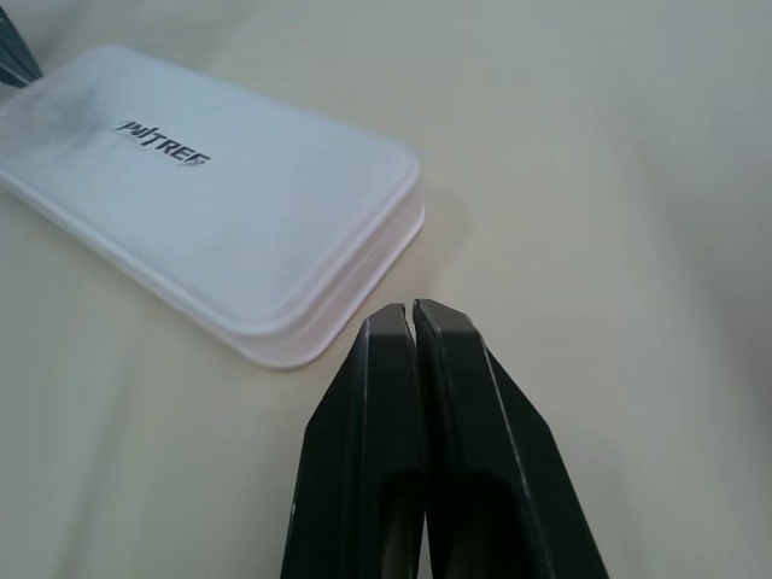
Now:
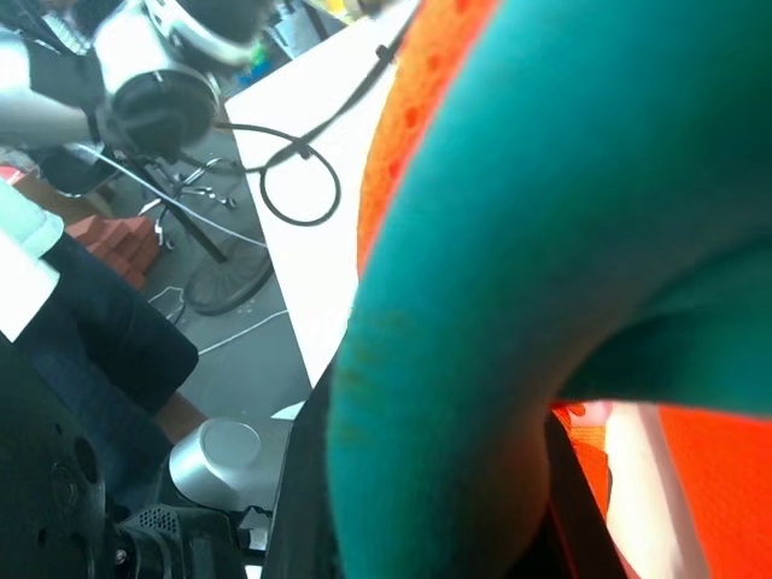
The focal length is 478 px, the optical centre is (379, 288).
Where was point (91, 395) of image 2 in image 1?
out of view
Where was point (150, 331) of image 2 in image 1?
out of view
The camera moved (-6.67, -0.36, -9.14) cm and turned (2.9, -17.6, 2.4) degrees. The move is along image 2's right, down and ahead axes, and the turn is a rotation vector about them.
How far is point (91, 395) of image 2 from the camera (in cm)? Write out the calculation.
Same point in image 1: out of view, so can't triangulate
Depth ≈ 61.1 cm
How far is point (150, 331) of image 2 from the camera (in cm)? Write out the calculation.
Same point in image 1: out of view, so can't triangulate
Depth ≈ 78.2 cm
